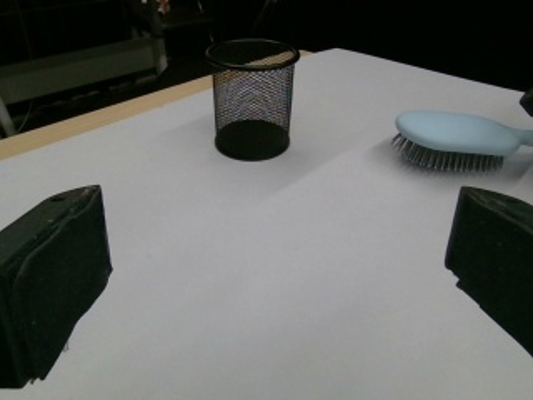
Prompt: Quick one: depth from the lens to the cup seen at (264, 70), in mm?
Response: Depth: 316 millimeters.

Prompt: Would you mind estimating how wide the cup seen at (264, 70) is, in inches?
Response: About 2.9 inches across.

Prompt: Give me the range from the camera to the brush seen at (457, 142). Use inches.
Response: Around 13.3 inches.

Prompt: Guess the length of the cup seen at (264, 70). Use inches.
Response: 5.1 inches or so.

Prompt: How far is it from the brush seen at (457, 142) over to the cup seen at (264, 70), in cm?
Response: roughly 19.3 centimeters

